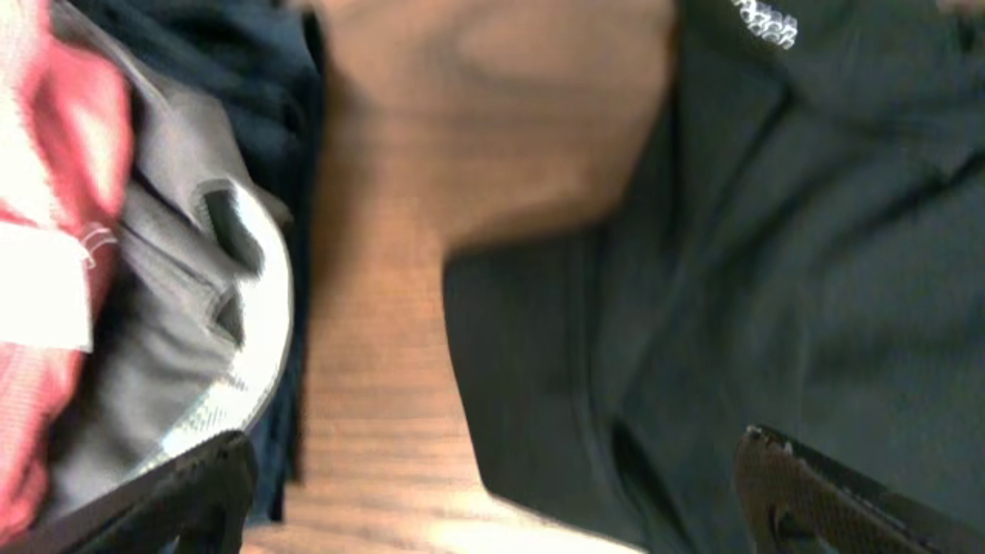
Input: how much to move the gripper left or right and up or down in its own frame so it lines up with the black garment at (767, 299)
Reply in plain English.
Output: Shift 4.8 inches right and 1.4 inches down.
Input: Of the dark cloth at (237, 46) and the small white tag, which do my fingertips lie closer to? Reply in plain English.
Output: The small white tag, it's closer.
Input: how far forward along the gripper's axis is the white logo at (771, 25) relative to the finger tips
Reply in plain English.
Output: Roughly 7.4 inches.
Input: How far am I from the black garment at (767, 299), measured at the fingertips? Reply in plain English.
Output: I estimate 7.1 inches.
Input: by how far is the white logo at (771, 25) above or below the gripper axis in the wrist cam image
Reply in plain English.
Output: Estimate: 3.0 inches up.
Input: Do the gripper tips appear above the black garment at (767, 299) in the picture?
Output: No.
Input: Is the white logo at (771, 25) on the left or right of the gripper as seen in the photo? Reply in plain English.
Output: Right for the white logo at (771, 25).
